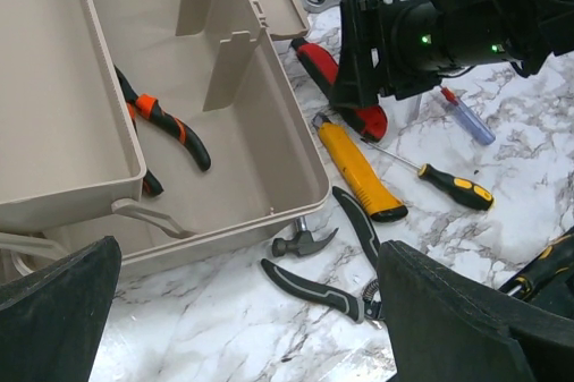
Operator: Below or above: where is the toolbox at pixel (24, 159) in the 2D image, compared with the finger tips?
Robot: Above.
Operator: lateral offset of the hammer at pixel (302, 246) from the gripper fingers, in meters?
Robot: Right by 0.038 m.
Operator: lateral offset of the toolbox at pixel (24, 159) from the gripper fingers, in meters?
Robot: Left by 0.128 m.
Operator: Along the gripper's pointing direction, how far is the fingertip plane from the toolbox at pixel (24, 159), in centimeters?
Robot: 9.0 cm.
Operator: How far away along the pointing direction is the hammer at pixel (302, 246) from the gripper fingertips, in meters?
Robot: 0.145 m.
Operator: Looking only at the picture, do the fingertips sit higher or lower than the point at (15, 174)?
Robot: Lower.
